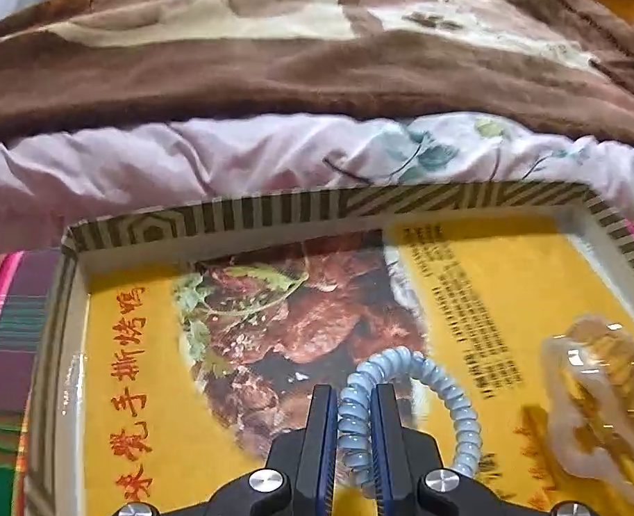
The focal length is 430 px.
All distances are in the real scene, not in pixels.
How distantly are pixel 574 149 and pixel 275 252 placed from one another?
429 millimetres

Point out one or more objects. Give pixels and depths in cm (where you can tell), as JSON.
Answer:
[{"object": "pale blue coiled bracelet", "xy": [452, 398]}, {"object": "brown blanket", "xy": [292, 43], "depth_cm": 59.1}, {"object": "yellow box lid tray", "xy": [334, 203], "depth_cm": 22.4}]

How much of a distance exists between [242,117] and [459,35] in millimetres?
578

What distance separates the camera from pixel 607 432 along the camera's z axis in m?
0.142

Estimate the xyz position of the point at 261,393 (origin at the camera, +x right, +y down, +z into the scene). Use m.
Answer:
(-0.024, 0.056, 0.172)

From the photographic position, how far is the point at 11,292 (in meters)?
0.203

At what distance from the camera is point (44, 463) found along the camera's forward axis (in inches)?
4.78

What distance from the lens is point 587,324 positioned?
15.3cm

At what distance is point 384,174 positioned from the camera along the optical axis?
16.11 inches

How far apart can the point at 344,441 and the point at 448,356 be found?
0.092 metres

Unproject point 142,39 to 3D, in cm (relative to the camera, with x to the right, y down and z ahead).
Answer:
(-27.7, -34.1, 56.3)

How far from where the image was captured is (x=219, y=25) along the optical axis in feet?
2.087

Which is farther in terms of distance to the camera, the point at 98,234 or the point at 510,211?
the point at 510,211

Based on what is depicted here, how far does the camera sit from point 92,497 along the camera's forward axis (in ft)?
0.441

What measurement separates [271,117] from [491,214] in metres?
0.266

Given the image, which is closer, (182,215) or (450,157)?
(182,215)

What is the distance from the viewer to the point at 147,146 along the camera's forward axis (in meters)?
0.394

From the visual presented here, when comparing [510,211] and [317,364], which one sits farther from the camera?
[510,211]
